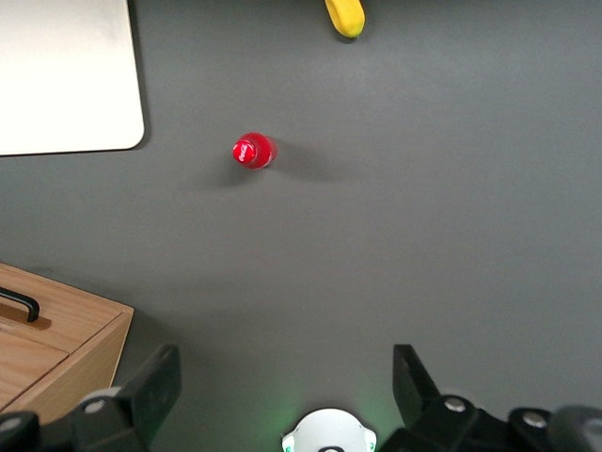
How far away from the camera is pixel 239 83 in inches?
24.05

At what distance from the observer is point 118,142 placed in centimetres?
61.8

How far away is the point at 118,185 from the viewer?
0.63 meters

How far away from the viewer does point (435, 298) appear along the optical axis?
0.70 meters

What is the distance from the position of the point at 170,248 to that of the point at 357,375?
44.1 cm

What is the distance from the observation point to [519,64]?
0.62 m

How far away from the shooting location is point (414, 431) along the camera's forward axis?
0.08m

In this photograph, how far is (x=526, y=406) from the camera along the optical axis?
75.5 cm

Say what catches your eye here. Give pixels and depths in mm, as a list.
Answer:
- pale tray (66, 76): 595 mm
- black handle (34, 306): 552 mm
- cabinet (56, 353): 511 mm
- red bottle (254, 152): 460 mm

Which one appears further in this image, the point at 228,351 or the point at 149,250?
the point at 228,351

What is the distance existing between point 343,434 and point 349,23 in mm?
719

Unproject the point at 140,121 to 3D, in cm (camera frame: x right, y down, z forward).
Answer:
(-28.0, -18.0, 61.3)

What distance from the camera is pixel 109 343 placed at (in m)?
0.62

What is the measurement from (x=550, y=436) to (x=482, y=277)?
2.215 feet

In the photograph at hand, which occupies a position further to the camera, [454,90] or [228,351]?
[228,351]

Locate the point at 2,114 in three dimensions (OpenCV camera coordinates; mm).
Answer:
(-507, -188, 602)

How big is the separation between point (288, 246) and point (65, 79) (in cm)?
46.8
